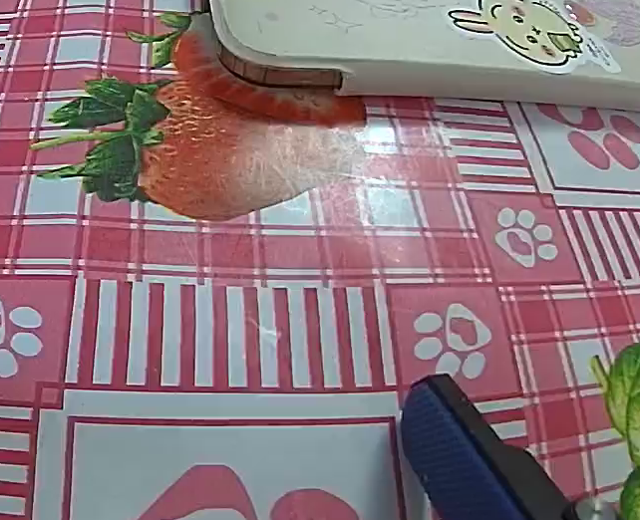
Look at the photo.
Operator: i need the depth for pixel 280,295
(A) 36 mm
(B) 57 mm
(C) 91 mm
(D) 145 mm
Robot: D
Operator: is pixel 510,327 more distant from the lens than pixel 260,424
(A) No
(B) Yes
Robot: B
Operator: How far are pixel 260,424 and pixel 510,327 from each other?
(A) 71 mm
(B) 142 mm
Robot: A
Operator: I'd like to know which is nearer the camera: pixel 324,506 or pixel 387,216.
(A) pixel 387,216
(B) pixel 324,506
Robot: B
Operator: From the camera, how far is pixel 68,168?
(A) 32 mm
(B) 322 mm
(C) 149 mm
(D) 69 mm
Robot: C
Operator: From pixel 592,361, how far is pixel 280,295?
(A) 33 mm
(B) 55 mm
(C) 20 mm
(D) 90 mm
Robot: D
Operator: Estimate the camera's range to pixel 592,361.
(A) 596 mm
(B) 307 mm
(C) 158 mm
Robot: C
